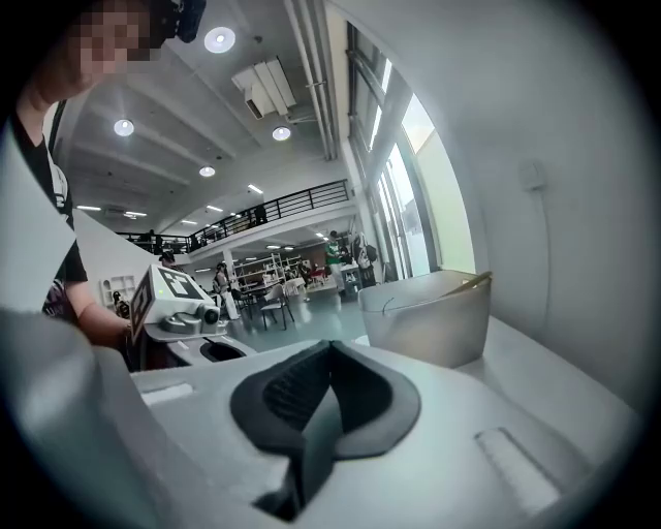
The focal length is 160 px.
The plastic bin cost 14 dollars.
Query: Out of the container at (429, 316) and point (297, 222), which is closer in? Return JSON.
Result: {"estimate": "container at (429, 316)"}
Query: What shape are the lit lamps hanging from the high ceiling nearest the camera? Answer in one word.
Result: Round
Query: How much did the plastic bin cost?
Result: 14 dollars
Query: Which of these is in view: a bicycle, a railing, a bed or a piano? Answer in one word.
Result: Railing
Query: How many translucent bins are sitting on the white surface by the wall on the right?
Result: Just one
